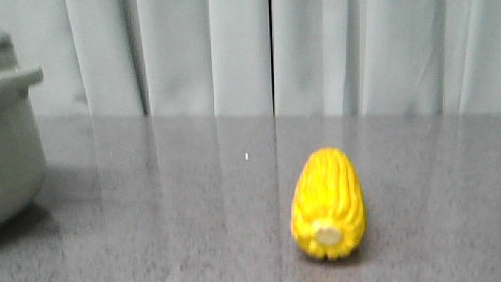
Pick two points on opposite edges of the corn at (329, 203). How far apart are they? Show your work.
Actual size ≈ 4.9 cm
Opposite edges: (292, 203), (364, 203)
Size in the image = 364 - 292 = 72 px
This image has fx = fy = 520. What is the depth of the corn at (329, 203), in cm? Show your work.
Distance = focal length × actual size / size in the image = 520 × 4.9 / 72 = 35.4 cm
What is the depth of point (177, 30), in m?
0.74
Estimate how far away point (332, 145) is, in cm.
62.3
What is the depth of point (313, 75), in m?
0.75
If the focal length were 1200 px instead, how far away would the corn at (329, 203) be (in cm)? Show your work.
Distance = focal length × actual size / size in the image = 1200 × 4.9 / 72 = 81.7 cm
